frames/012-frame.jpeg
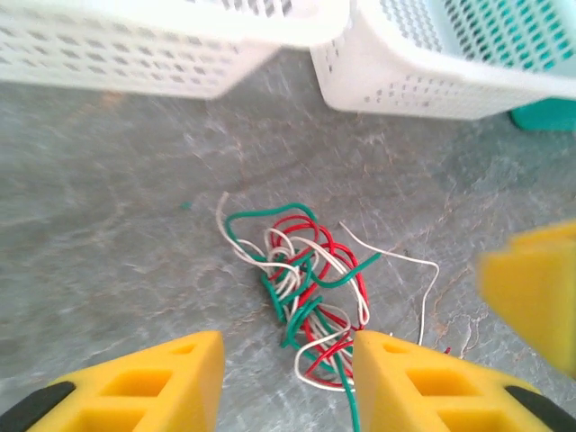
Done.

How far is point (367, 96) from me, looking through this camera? Approximately 0.260 m
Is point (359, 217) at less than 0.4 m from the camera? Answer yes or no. Yes
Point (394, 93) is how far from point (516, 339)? Approximately 0.235 m
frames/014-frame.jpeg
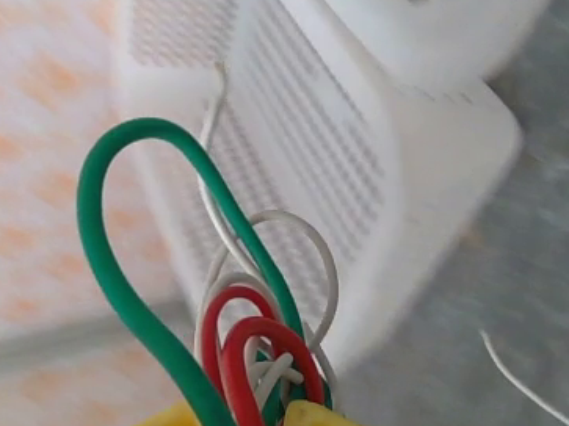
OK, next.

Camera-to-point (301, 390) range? Approximately 0.103 m
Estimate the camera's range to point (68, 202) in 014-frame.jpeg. Approximately 0.678 m
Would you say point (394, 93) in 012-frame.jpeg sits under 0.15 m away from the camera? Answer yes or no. No
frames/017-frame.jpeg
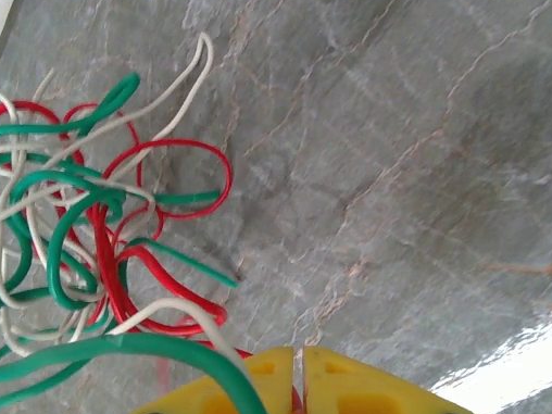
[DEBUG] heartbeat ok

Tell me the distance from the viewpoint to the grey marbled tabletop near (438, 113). Approximately 0.119 m
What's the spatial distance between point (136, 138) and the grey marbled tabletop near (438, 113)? Approximately 0.117 m
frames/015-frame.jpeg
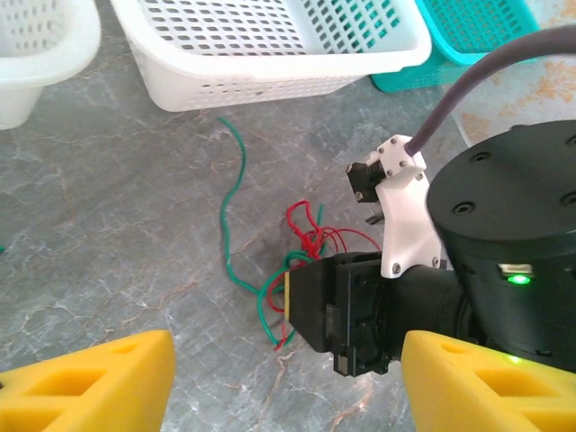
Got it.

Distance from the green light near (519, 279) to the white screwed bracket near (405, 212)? Approximately 0.103 m
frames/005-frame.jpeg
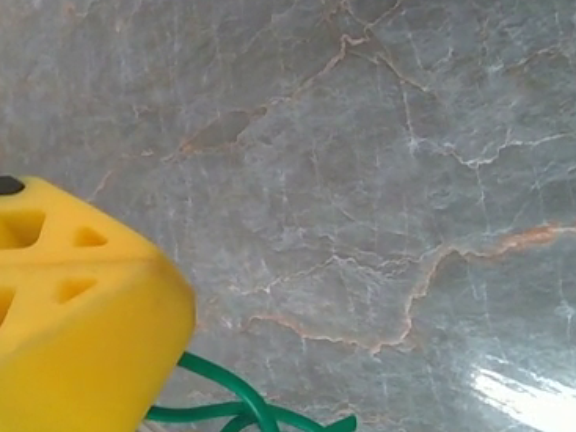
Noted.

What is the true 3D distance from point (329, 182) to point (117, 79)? Approximately 0.196 m
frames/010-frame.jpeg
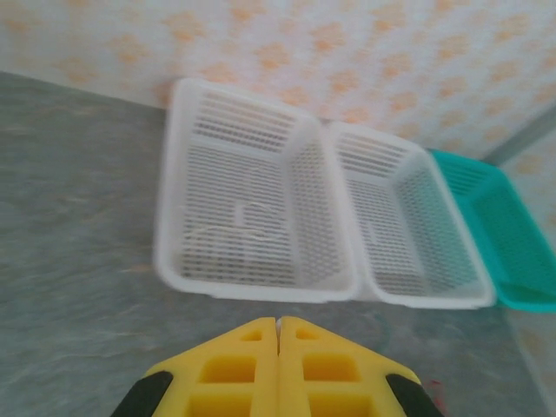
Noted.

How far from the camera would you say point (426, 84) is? Approximately 0.646 m
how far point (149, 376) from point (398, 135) Approximately 0.779 m
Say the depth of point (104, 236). Approximately 0.449 m
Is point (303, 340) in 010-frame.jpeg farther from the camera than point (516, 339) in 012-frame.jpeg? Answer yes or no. No
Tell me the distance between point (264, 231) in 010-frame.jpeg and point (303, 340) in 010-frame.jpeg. Approximately 0.477 m
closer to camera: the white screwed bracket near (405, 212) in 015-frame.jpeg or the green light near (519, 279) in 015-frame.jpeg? The green light
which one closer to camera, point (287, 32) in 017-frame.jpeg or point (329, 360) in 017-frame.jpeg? Point (329, 360) in 017-frame.jpeg
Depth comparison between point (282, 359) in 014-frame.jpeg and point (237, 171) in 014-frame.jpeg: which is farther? Point (237, 171) in 014-frame.jpeg
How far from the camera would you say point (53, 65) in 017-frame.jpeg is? Approximately 0.192 m
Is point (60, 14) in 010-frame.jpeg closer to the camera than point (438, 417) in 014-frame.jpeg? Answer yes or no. No
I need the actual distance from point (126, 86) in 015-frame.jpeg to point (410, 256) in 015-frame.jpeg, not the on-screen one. Approximately 0.244 m
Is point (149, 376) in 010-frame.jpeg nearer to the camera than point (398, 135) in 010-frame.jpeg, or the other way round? Point (149, 376) in 010-frame.jpeg
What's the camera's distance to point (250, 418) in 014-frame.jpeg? Approximately 0.083 m
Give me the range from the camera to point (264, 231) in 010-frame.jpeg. Approximately 0.556 m
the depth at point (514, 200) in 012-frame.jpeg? Approximately 0.366 m
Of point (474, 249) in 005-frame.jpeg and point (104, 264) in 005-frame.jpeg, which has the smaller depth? Point (104, 264) in 005-frame.jpeg
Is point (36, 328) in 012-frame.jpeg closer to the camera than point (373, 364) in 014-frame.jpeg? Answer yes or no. Yes
